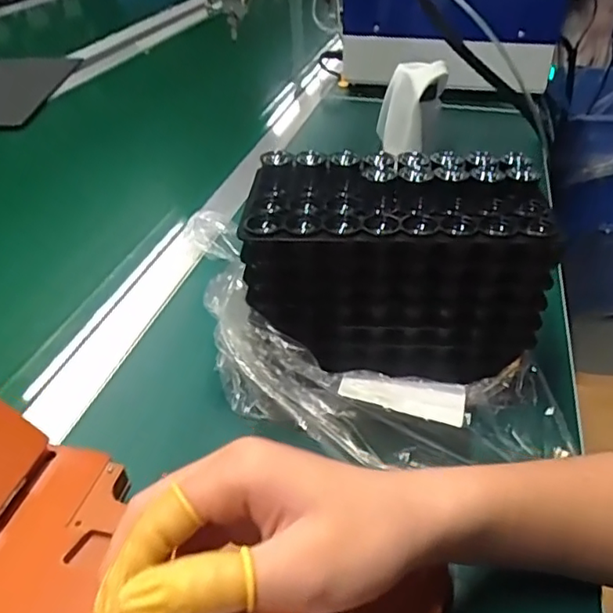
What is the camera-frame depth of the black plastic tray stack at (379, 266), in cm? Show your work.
Edges: (240, 254), (559, 254)
Physical size parallel to the image plane: about 22.0 cm
Size in pixels = 559 - 240 = 319 px
Focal length: about 570 px
Distance from the camera = focal length * physical size / size in pixels = 570 * 22.0 / 319 = 39.3 cm
